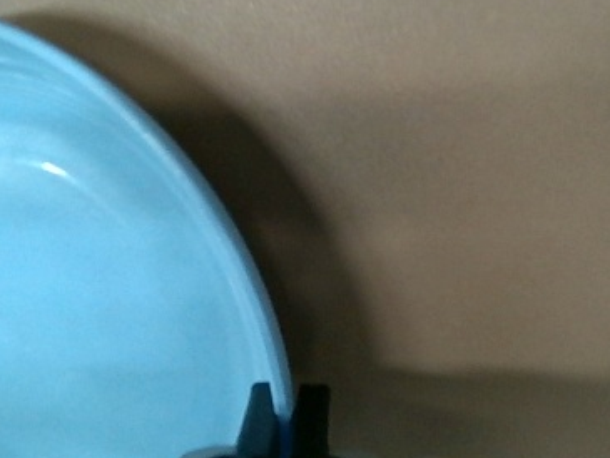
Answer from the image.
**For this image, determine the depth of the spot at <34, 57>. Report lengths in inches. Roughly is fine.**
6

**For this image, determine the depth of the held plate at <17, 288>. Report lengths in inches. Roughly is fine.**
8

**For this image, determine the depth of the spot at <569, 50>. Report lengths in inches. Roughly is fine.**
5

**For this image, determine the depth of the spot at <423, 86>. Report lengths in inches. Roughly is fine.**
5

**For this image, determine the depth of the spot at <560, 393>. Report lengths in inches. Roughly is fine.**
6

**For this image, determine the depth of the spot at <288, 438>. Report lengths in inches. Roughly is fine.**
6

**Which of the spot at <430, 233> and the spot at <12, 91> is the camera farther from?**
spot at <12, 91>

